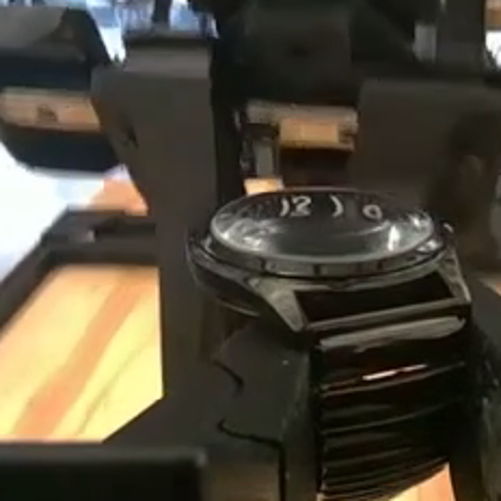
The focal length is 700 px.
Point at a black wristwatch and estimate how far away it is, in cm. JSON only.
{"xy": [327, 262], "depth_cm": 8.5}
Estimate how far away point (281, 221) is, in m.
0.10
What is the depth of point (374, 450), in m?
0.08
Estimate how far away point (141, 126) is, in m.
0.15
